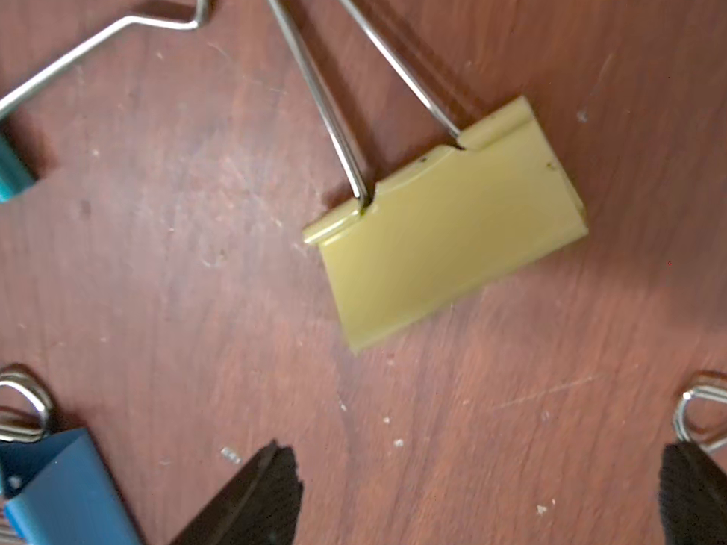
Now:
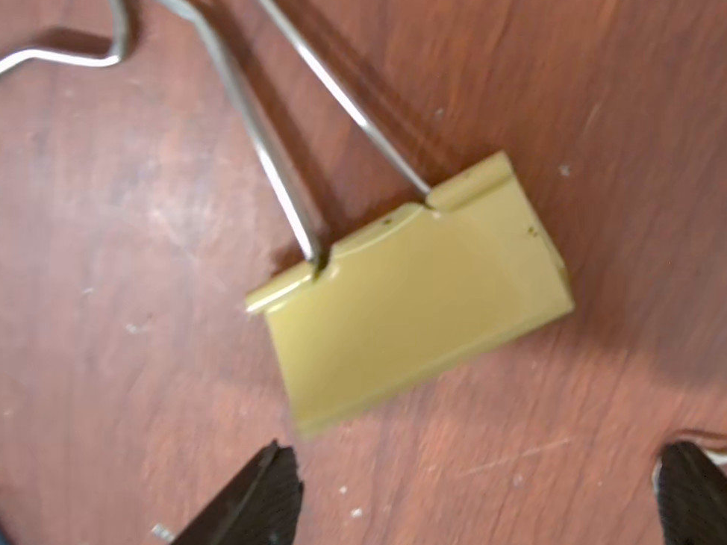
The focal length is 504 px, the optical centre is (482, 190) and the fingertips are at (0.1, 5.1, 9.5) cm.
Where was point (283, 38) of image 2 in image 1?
[336, 2]
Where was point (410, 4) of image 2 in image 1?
out of view
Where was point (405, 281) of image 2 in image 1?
[439, 214]
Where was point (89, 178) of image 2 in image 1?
[174, 129]
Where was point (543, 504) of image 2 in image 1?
[570, 441]
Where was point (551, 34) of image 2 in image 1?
out of view
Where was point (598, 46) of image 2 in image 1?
[610, 0]
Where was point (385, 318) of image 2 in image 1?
[422, 246]
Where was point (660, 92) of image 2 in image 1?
[669, 42]
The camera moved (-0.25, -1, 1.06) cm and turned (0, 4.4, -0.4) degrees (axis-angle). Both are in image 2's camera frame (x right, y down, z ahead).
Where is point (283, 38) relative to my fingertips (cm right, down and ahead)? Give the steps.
In image 1: (336, 2)
Lens distortion: small, but non-square pixels can throw off triangulation
Depth ≈ 7.8 cm
Right of the camera = (x - centre x) × depth / focal length = (283 - 482) × 7.8 / 504 = -3.1 cm
Down from the camera = (y - centre y) × depth / focal length = (38 - 190) × 7.8 / 504 = -2.4 cm
Offset = (right, down, depth) - fingertips = (-3.1, -2.4, 7.8) - (0.1, 5.1, 9.5) = (-3.2, -7.5, -1.7) cm
Between the fingers? no
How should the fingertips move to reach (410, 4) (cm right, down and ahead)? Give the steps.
In image 1: out of view, so can't triangulate
Depth ≈ 7.7 cm
Right of the camera = (x - centre x) × depth / focal length = (410 - 482) × 7.7 / 504 = -1.1 cm
Down from the camera = (y - centre y) × depth / focal length = (4 - 190) × 7.7 / 504 = -2.8 cm
Offset = (right, down, depth) - fingertips = (-1.1, -2.8, 7.7) - (0.1, 5.1, 9.5) = (-1.2, -7.9, -1.8) cm
Between the fingers? no
